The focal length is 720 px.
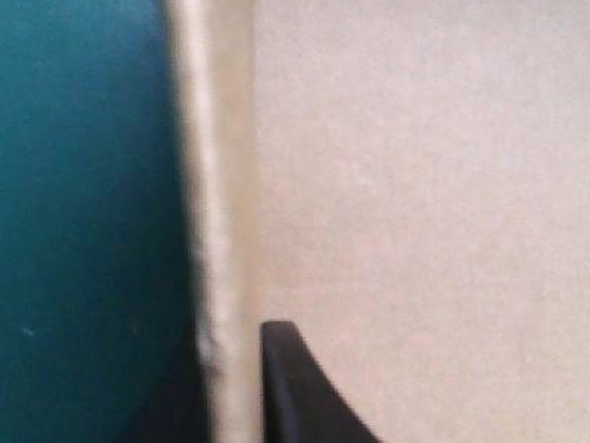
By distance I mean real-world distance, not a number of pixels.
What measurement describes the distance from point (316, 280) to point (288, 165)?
0.029 metres

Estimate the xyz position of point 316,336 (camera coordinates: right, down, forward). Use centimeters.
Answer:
(0.5, 2.7, 17.5)

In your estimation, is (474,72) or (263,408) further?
(474,72)

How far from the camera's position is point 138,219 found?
0.168m

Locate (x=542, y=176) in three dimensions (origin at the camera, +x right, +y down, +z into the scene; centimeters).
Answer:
(5.6, -1.0, 17.0)

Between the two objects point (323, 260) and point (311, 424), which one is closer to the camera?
point (311, 424)

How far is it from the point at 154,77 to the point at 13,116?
1.31 inches

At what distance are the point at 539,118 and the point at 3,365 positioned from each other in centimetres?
13.8

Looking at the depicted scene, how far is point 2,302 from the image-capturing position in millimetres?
170

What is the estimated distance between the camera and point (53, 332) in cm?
17.3

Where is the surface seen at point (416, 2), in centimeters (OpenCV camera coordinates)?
(2.6, -4.7, 15.7)

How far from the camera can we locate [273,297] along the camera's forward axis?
0.171 metres

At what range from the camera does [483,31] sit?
0.160 metres

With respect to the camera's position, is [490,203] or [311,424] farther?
[490,203]

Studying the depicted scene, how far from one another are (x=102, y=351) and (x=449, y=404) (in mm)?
85

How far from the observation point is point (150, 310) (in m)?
0.174

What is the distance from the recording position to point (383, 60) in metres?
0.159

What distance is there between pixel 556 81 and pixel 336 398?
0.340 feet

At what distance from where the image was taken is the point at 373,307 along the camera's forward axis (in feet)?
0.571

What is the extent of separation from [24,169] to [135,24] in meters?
0.042

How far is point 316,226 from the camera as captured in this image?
16.8cm
